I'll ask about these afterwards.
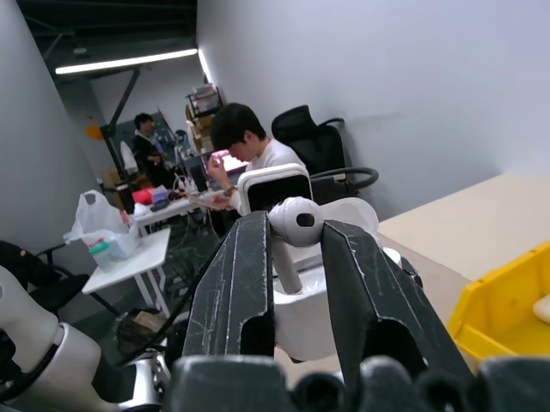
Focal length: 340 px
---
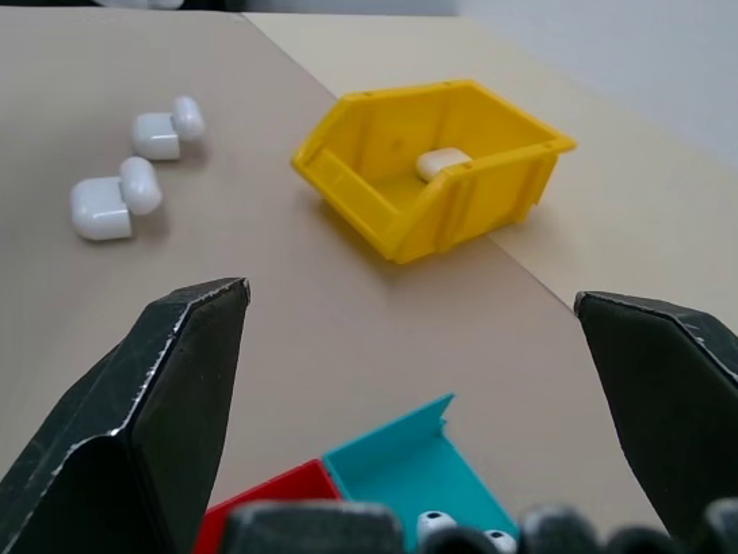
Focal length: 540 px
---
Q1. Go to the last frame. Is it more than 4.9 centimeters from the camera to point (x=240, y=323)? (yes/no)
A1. Yes

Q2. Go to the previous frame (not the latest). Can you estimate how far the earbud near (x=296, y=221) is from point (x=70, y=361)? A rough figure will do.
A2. 26 centimeters

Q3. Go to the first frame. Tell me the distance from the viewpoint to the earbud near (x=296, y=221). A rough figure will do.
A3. 10 centimeters

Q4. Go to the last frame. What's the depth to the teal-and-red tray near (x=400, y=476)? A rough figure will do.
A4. 24 centimeters

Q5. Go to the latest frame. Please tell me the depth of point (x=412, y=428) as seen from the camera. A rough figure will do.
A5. 24 centimeters

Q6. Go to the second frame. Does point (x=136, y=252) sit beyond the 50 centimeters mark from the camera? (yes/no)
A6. No

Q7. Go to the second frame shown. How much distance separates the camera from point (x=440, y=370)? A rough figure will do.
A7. 30 centimeters

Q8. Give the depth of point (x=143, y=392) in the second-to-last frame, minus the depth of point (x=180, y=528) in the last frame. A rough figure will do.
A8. 23 centimeters

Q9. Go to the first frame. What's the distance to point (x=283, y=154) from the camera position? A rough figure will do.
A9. 128 centimeters

